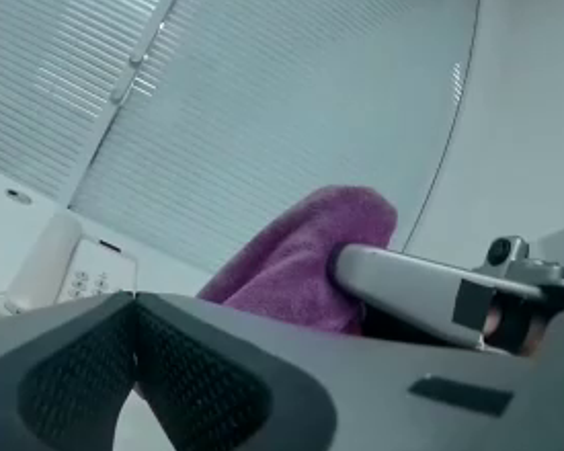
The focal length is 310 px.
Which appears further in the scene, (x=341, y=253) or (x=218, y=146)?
(x=218, y=146)

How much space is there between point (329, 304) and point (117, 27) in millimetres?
788

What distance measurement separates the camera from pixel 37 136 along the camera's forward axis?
0.579 m

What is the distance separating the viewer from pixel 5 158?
0.553 metres

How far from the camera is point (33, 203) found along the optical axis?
54.4 centimetres

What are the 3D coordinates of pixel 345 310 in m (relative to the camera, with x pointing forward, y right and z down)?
(0.172, 0.033, 0.042)

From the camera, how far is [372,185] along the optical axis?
109.9 cm

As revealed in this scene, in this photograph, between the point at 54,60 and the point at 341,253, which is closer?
the point at 341,253

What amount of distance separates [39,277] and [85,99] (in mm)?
546

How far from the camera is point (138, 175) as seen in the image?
74.3 cm

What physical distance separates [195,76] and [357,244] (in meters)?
0.733

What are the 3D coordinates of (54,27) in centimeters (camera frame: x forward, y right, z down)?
(51.3, -52.6, -48.7)

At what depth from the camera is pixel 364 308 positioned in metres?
0.172

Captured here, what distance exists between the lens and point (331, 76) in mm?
927

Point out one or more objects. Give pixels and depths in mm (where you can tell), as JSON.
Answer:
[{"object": "telephone", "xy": [68, 267]}, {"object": "cloth", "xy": [304, 259], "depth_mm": 168}]

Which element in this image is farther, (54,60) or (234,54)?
(234,54)

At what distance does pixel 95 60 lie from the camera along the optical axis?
592mm

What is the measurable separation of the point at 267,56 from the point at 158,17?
32.6 cm
